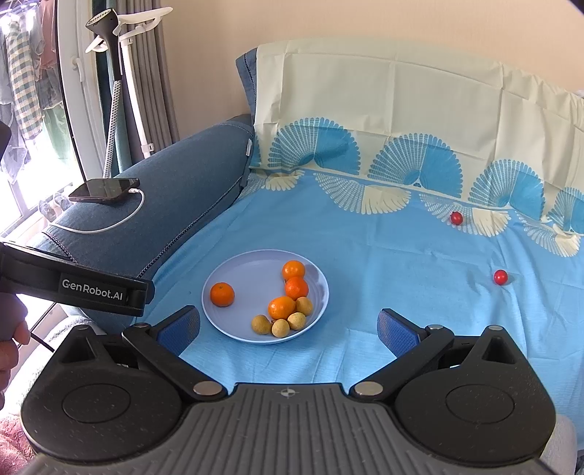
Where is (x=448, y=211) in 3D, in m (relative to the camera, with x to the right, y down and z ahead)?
(0.400, -0.085, 0.601)

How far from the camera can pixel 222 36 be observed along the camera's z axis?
0.753 m

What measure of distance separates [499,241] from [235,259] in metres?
0.585

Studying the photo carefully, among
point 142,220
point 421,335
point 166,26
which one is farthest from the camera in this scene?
point 166,26

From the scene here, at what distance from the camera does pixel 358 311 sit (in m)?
0.400

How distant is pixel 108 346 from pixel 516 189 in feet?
2.855

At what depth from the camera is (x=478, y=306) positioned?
37.8 cm

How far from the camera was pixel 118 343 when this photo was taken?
0.250 ft

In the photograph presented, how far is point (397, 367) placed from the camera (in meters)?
0.066

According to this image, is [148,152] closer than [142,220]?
No

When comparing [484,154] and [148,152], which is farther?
[148,152]

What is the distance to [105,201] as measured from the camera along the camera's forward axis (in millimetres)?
379

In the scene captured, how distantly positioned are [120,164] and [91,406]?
1025 millimetres

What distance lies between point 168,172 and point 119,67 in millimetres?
505

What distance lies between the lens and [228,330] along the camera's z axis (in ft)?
1.220

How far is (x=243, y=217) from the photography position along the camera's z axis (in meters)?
0.613

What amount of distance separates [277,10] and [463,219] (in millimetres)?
835

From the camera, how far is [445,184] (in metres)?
0.644

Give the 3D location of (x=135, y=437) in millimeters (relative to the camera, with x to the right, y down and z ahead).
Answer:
(-30, 37, 37)

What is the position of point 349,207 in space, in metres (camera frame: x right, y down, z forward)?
(0.140, -0.089, 0.627)

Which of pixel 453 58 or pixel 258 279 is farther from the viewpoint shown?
pixel 453 58

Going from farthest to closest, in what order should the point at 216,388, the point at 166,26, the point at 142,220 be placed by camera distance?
the point at 166,26, the point at 142,220, the point at 216,388

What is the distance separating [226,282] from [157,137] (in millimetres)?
826
